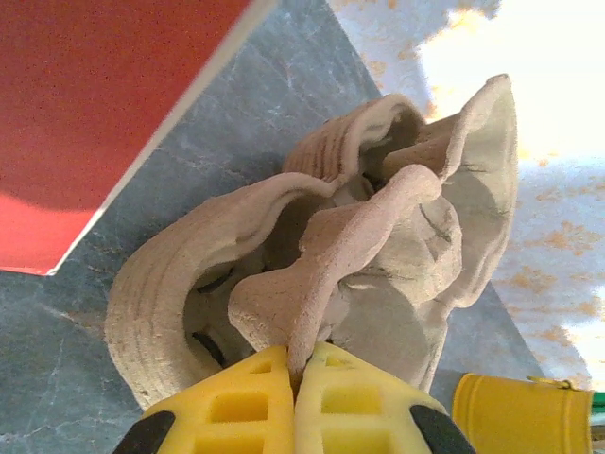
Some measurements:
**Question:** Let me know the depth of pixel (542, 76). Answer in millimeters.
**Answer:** Approx. 323mm

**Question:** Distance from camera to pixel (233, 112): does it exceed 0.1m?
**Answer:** Yep

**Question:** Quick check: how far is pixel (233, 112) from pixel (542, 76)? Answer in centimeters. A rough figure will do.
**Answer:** Approx. 28cm

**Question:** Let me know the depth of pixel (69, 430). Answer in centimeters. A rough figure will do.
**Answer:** Approx. 16cm

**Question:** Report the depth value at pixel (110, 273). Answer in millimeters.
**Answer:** Approx. 176mm

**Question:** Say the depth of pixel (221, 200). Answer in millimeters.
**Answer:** Approx. 140mm

